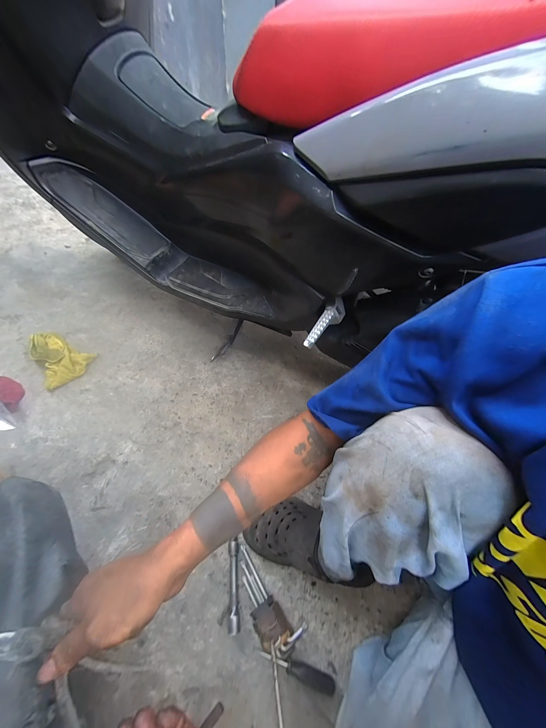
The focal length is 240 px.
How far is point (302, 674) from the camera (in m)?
0.394
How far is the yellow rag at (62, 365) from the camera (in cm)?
73.1
